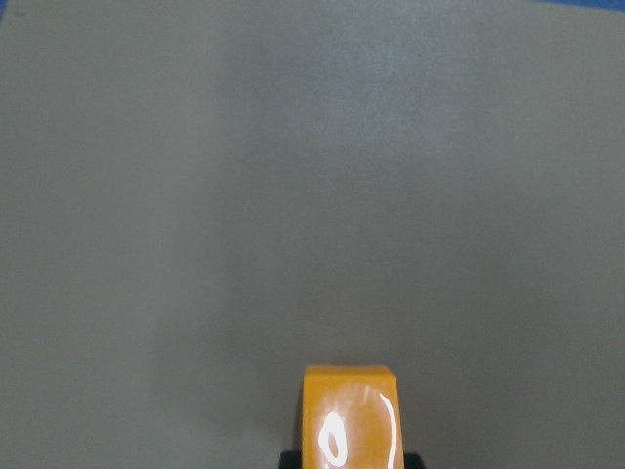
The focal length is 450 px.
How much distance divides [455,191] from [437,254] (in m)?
0.027

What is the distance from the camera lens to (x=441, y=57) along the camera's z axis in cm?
19.1

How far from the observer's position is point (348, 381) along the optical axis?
151mm

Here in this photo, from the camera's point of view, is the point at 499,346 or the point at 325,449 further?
the point at 499,346

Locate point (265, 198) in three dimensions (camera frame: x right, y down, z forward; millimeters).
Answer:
(-20, -14, 187)

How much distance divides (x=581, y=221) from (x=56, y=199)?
21.6 cm

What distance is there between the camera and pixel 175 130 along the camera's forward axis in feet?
0.626

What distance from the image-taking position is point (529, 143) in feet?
0.611

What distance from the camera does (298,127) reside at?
0.189 metres

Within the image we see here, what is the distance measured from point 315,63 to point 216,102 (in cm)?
4.5

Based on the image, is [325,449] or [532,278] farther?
[532,278]

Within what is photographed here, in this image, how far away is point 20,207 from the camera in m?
0.189

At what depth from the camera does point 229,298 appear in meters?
0.182

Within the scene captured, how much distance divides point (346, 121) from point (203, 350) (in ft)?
0.361

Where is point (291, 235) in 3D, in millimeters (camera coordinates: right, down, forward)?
(-9, 1, 185)

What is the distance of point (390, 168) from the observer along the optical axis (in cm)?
18.6

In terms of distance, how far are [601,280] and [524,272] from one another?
3.0 cm

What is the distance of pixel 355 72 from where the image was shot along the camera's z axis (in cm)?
19.1

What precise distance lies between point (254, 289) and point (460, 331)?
0.274 feet

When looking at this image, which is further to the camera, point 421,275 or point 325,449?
point 421,275

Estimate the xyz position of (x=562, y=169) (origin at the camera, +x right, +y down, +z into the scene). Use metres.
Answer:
(0.102, -0.026, 0.185)
